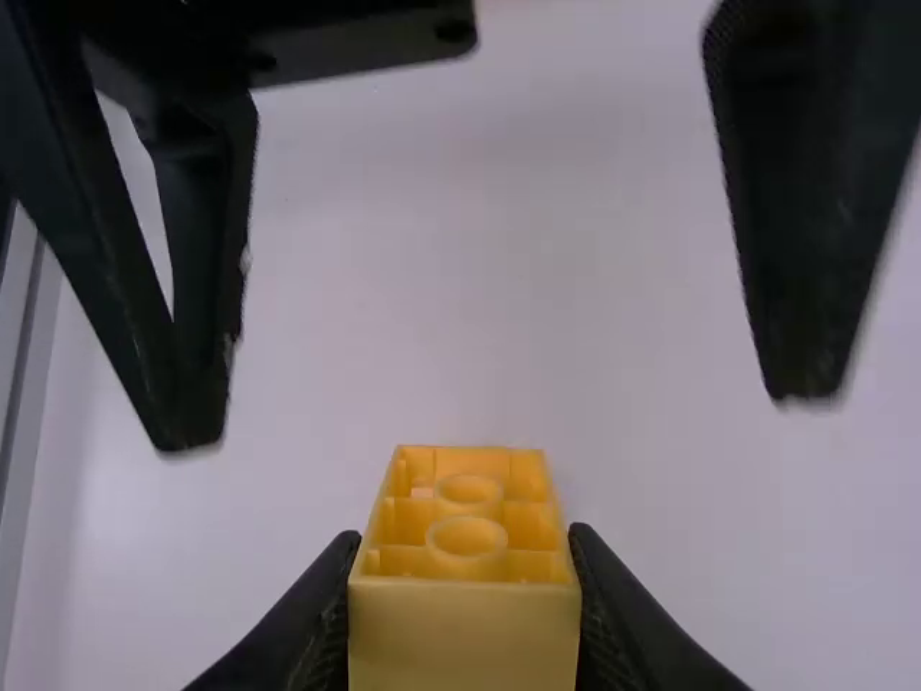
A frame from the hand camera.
**How far are the tips of the gripper jaws from the small yellow block at (x=465, y=632) (mm)? A rough figure will do. Say it as you would aloud.**
Twenty-one millimetres

